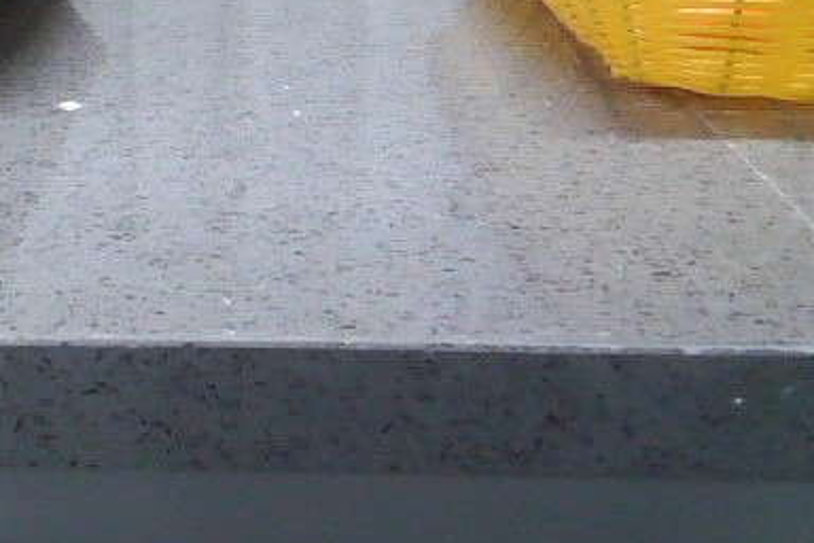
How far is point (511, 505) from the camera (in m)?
0.294
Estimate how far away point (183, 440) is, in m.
0.262
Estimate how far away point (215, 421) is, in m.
0.260
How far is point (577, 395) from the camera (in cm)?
25.4
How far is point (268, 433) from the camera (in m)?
0.261
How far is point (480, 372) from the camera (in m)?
0.252
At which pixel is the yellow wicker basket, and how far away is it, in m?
(770, 9), 0.344 m
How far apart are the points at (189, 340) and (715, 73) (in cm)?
22.6
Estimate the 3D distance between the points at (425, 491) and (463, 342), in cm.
6.3
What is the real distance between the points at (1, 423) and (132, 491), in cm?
5.1
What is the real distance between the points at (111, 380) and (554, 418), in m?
0.109
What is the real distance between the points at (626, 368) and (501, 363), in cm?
3.0
